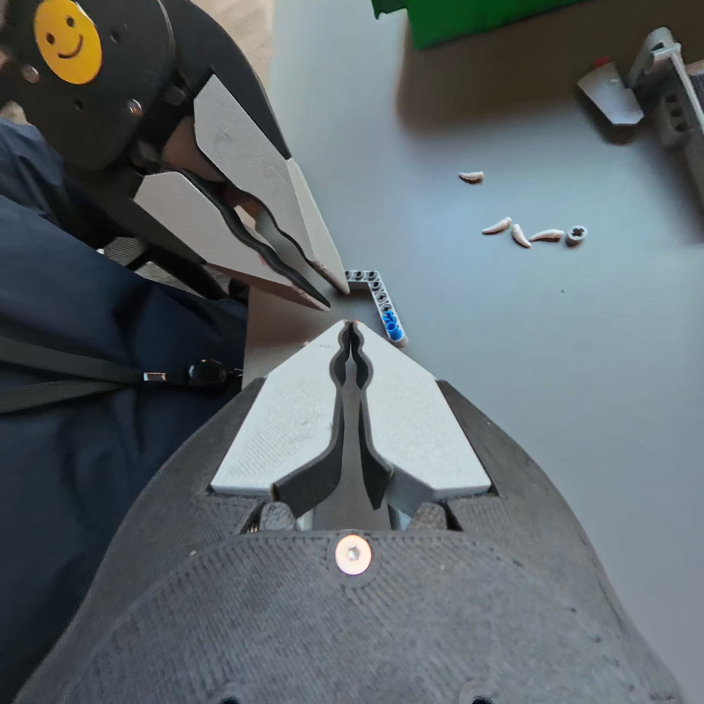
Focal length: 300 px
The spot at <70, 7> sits 11.0 cm from the camera.
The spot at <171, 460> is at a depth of 6.9 cm.
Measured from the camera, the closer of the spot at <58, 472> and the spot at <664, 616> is the spot at <664, 616>.
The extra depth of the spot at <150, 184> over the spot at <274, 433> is 5.7 cm.
